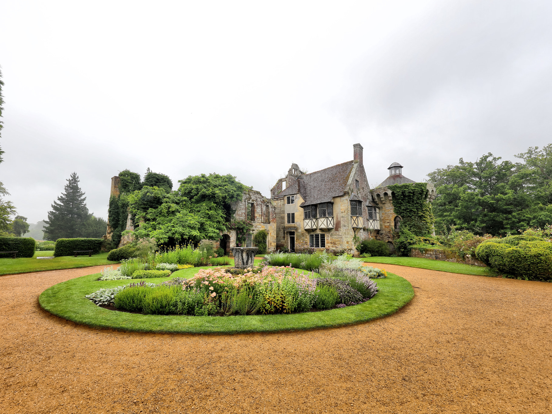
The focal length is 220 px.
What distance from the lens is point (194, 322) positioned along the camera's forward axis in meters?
5.05

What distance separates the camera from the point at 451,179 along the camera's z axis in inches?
1297

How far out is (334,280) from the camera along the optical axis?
770 centimetres

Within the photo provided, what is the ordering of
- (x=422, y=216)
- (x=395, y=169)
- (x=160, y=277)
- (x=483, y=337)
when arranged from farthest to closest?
(x=395, y=169) > (x=422, y=216) > (x=160, y=277) > (x=483, y=337)

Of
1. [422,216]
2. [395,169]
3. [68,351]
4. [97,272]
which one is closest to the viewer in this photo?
[68,351]

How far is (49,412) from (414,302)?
8.27m

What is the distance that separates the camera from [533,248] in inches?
381

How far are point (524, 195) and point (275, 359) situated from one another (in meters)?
33.3

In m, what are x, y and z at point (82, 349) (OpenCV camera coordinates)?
(-3.51, 2.59, 4.03)

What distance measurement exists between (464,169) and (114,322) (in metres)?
38.6

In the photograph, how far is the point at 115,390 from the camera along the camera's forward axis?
9.73 ft

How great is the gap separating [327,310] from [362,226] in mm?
17186

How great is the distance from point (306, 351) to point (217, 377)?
162 cm

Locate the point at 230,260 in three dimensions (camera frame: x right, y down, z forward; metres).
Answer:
(-3.12, 3.64, 15.25)

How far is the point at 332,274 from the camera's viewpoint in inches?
348

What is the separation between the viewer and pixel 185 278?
29.8ft

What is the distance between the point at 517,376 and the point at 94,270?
17.1 m

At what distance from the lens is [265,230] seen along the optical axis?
78.4 feet

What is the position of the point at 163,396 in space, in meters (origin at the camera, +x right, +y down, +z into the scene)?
(-1.44, 2.44, 2.86)

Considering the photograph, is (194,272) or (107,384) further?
(194,272)

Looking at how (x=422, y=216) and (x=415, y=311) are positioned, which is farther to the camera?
(x=422, y=216)

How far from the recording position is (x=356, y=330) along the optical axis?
505 centimetres

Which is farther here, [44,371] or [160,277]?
[160,277]
